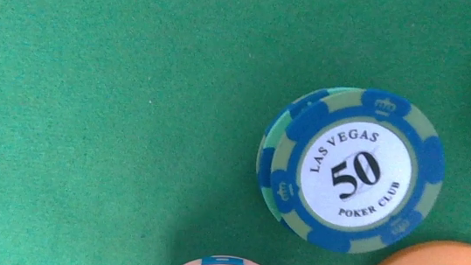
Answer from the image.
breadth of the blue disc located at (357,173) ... 4.0 cm.
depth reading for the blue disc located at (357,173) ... 8.1 cm.
